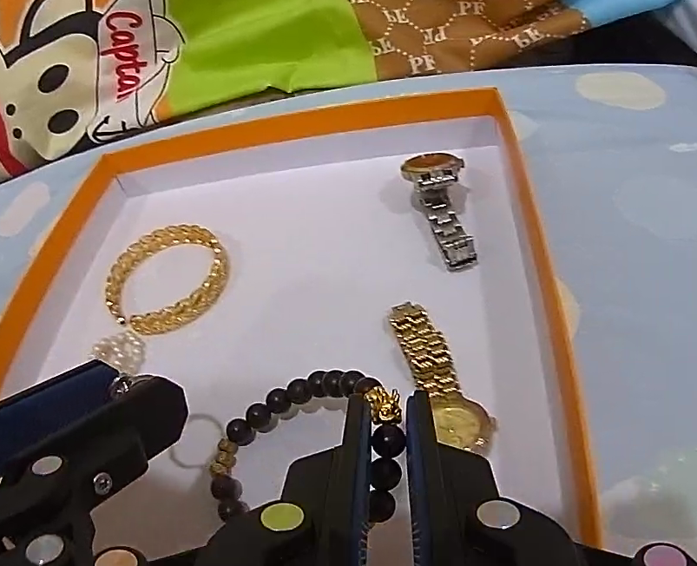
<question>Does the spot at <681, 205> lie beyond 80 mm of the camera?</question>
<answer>Yes</answer>
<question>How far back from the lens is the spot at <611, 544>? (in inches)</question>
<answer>4.6 in</answer>
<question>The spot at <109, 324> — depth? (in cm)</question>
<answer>21.6 cm</answer>
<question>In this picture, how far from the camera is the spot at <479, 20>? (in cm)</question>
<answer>32.1 cm</answer>
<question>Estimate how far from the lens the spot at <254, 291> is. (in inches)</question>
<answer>8.3 in</answer>
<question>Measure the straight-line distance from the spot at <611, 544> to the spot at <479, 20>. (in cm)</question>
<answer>31.9 cm</answer>
